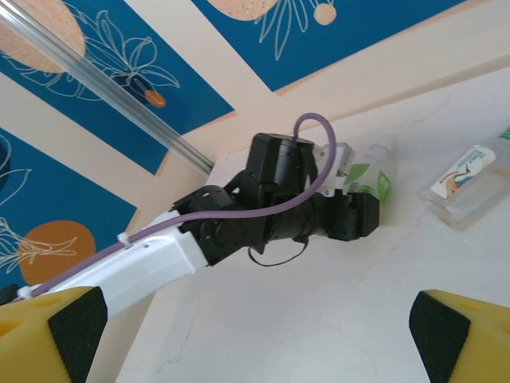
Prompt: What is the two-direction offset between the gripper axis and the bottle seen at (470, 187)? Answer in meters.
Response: Right by 0.255 meters, down by 0.090 meters

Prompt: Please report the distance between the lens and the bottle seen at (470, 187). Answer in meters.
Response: 0.370 meters

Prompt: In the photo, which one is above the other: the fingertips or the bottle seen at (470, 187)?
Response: The bottle seen at (470, 187)

